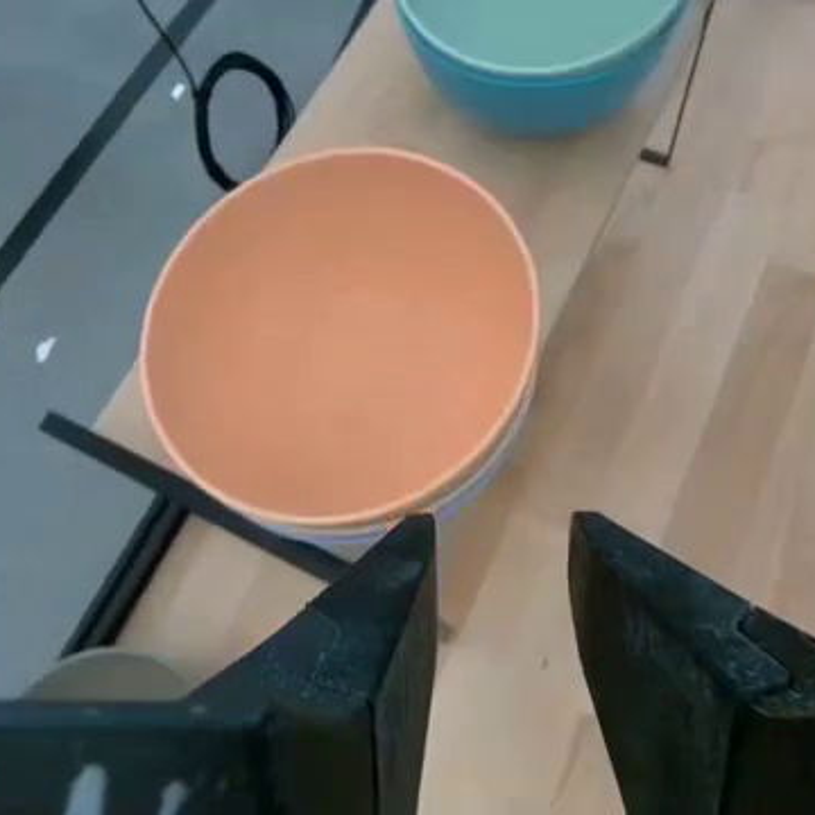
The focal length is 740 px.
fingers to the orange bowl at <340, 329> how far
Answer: around 22.3 cm
